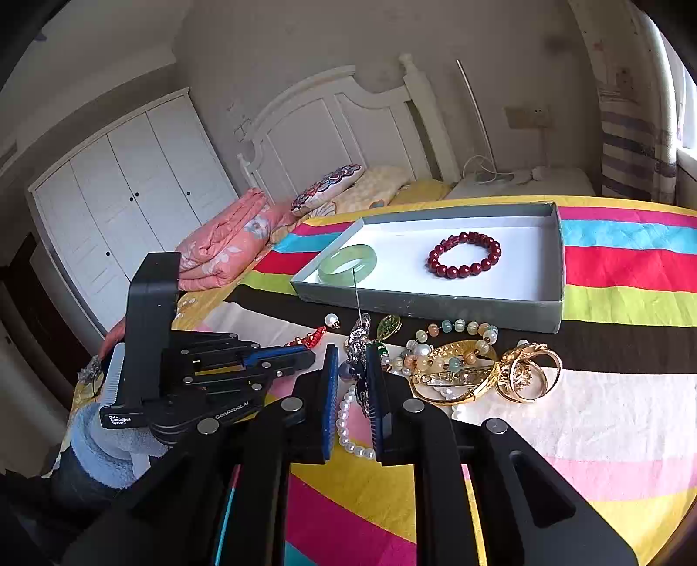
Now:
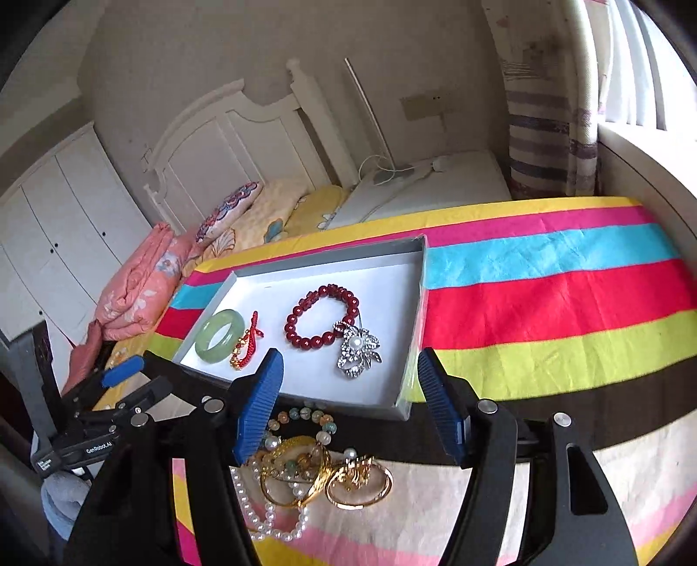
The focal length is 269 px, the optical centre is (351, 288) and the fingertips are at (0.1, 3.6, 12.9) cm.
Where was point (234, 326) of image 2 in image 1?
[365, 261]
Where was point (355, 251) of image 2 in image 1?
[492, 208]
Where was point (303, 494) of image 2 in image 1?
[457, 395]
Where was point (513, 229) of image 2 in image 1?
[615, 216]
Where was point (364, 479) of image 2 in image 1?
[528, 380]
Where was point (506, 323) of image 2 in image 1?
[621, 274]
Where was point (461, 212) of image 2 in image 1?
[573, 199]
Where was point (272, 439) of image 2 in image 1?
[422, 347]
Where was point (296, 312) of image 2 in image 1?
[438, 250]
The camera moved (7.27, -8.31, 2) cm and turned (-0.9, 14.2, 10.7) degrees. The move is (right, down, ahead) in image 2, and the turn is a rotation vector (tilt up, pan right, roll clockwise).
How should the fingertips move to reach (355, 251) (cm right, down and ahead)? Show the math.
Same point in image 1: (492, 208)
Lens distortion: too large to triangulate
Estimated depth: about 28.8 cm
Right of the camera = (x - centre x) * depth / focal length = (355 - 351) * 28.8 / 269 = 0.4 cm
Down from the camera = (y - centre y) * depth / focal length = (251 - 288) * 28.8 / 269 = -4.0 cm
Offset = (right, down, depth) - fingertips = (0.4, -4.0, 28.8) - (0.1, 3.6, 12.9) = (0.3, -7.6, 15.9) cm
Is that point where the fingertips would close? no
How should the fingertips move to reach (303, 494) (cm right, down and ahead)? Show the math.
Same point in image 1: (457, 395)
Lens distortion: too large to triangulate
Estimated depth: about 14.3 cm
Right of the camera: about -3.3 cm
Down from the camera: about 14.3 cm
Offset = (right, down, depth) - fingertips = (-3.3, 14.3, 14.3) - (0.1, 3.6, 12.9) = (-3.4, 10.7, 1.4) cm
Is that point where the fingertips would close? no
